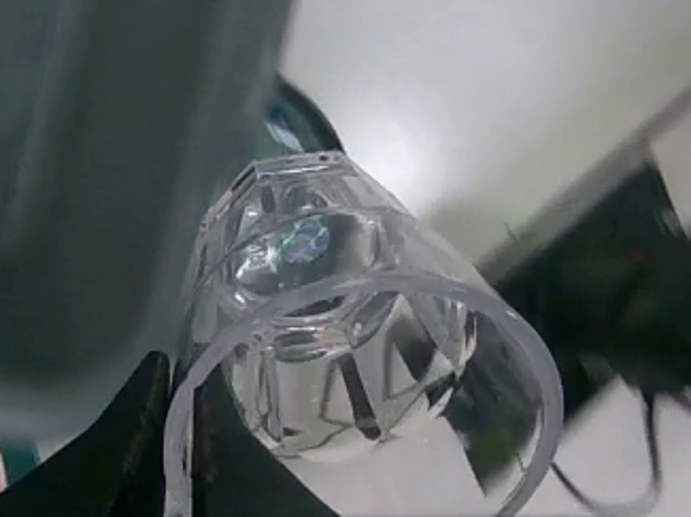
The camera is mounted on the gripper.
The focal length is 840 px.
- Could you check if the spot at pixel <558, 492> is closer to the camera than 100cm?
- Yes
